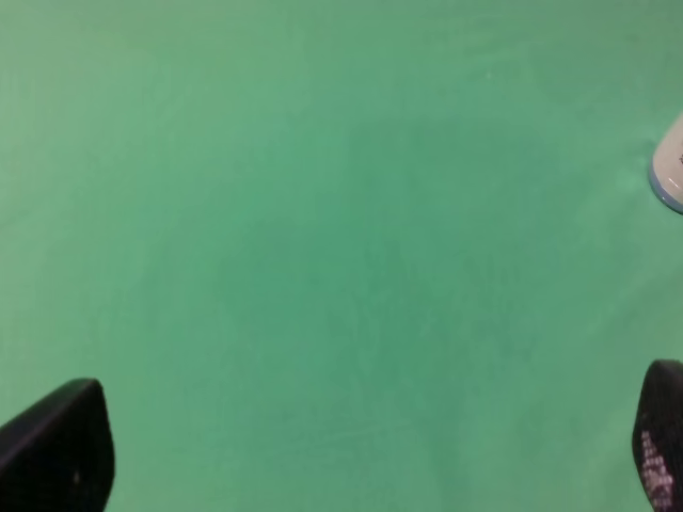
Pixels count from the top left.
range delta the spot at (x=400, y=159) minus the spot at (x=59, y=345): 8 centimeters
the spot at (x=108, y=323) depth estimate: 36 centimeters
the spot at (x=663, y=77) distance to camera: 49 centimeters
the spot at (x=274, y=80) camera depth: 46 centimeters
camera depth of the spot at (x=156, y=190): 41 centimeters
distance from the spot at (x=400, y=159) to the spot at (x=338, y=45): 11 centimeters
